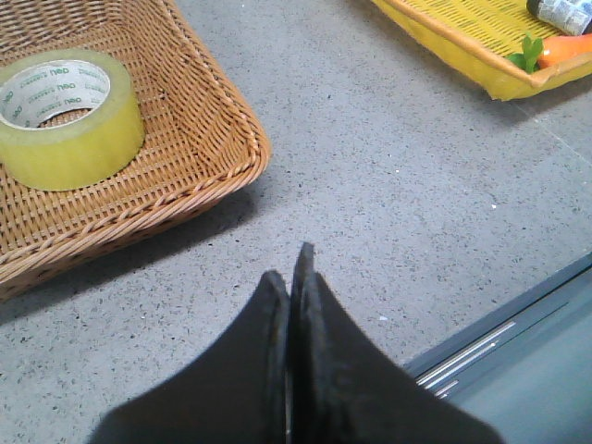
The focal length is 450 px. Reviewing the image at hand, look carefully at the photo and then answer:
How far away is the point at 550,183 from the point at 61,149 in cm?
37.9

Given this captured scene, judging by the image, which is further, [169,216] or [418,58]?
[418,58]

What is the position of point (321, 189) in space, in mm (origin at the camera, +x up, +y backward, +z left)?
(10, -372, -20)

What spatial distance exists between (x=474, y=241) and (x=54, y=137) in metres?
0.309

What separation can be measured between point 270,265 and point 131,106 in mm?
161

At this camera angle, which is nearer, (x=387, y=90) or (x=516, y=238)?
(x=516, y=238)

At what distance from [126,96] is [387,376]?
0.325m

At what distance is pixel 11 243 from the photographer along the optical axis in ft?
1.048

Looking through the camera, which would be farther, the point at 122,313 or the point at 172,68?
the point at 172,68

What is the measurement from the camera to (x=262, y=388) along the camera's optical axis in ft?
0.203

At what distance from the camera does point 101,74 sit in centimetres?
35.8

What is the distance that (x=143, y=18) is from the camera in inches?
17.49

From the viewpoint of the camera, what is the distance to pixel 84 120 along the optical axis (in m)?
0.321

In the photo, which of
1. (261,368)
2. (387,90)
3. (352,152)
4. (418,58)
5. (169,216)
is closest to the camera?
(261,368)

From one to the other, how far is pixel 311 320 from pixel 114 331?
251 millimetres

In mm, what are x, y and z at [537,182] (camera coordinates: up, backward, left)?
(16, -380, -200)

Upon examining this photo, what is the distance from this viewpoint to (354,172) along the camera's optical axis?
1.261 ft

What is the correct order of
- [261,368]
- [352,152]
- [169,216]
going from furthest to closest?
[352,152] → [169,216] → [261,368]

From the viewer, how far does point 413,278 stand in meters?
0.323

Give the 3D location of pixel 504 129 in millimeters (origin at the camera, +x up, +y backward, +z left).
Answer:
(66, -418, -190)

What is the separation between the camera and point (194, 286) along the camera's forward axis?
12.45 inches

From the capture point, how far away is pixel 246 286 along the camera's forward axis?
31.7 centimetres

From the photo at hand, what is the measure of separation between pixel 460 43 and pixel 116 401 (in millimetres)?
379
